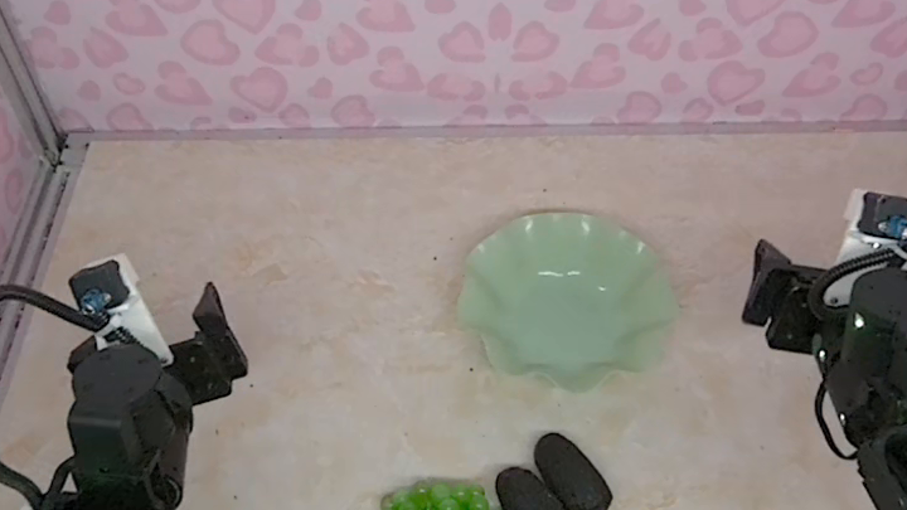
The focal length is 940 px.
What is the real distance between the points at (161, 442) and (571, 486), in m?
0.408
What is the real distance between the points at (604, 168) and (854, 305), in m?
0.595
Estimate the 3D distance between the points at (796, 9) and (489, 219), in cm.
44.4
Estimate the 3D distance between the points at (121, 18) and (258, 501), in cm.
59.5
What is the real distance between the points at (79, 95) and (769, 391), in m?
0.912
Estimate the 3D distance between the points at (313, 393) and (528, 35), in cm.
50.2
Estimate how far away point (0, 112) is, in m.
1.169
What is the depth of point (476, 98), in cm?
123.5
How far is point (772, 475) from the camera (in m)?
0.930
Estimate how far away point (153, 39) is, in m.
1.158
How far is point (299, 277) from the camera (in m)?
1.097
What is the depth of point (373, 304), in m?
1.068
